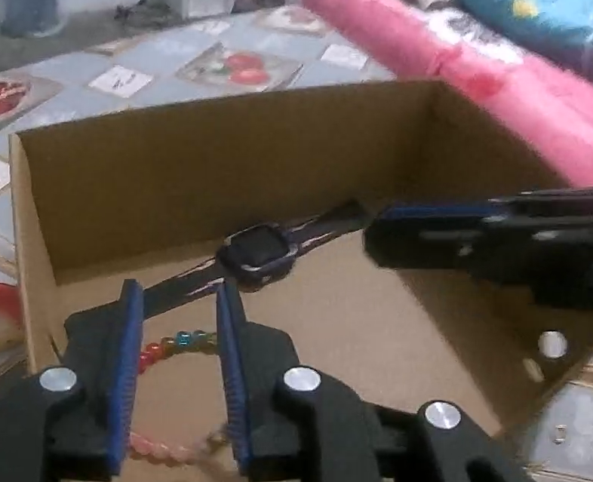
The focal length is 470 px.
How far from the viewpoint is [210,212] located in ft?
1.015

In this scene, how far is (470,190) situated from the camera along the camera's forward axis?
1.092 ft

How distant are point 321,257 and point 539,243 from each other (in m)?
0.233

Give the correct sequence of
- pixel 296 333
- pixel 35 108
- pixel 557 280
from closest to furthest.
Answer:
pixel 557 280, pixel 296 333, pixel 35 108

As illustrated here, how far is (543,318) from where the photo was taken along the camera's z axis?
0.284 meters

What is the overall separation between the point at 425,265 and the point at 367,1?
2.232ft

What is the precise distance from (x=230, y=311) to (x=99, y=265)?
21.5cm

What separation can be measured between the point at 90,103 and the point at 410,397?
401mm

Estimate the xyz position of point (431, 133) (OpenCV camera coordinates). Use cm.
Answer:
(11.0, -8.1, 35.4)

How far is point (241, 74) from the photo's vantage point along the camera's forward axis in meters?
0.522

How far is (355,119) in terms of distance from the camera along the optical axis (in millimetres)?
322

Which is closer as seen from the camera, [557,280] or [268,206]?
[557,280]

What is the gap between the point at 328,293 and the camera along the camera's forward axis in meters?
0.315

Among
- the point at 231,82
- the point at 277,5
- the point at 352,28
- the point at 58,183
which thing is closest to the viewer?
the point at 58,183

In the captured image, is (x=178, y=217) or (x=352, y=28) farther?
(x=352, y=28)

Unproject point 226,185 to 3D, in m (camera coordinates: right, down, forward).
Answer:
(-0.046, -0.036, 0.303)

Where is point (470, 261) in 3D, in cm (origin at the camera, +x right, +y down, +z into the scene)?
(5.5, 0.7, 13.9)

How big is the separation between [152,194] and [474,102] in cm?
23.1

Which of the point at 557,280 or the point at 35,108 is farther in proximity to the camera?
the point at 35,108

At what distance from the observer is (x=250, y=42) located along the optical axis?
59.6 centimetres

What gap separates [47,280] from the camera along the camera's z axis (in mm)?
220

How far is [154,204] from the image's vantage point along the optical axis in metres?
0.282

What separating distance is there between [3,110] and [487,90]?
0.573 meters
